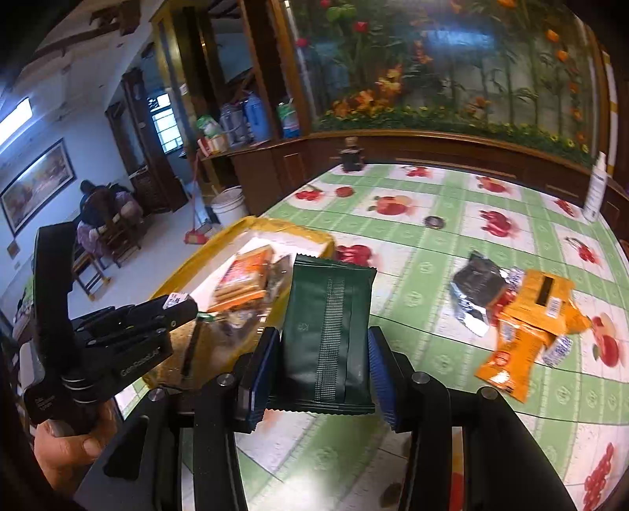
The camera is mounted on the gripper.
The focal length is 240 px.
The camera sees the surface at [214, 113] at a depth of 1.7 metres.
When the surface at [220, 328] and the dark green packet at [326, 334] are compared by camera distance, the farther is the surface at [220, 328].
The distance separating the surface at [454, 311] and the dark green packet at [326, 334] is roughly 0.2 metres.
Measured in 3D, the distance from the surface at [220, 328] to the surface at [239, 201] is 1.8 metres.
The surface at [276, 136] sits 1.4 metres from the camera.
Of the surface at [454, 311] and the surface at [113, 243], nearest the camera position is the surface at [454, 311].
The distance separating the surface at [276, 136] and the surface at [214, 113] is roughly 0.8 metres.
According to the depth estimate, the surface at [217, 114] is 1.7 metres from the camera.
